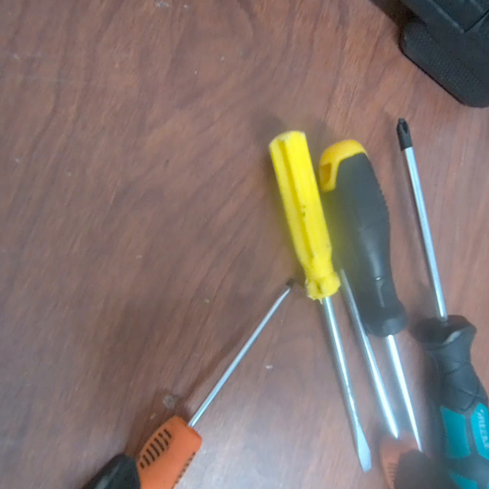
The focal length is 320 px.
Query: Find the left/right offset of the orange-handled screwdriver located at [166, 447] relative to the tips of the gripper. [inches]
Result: left by 1.5 inches
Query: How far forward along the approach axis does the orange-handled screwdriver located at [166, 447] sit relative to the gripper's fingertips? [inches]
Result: 0.7 inches
